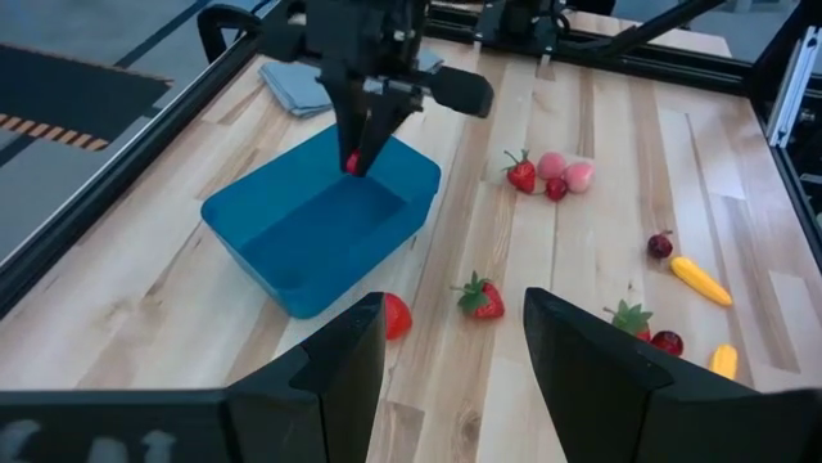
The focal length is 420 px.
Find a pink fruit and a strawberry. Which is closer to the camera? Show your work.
Pink fruit: at (552, 161), depth ~ 47.0 cm
Strawberry: at (480, 301), depth ~ 35.5 cm
Compare the depths: 35.5 < 47.0
Closer to the camera: strawberry
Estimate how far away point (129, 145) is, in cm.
45.2
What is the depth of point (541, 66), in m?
0.632
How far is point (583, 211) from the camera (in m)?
0.459
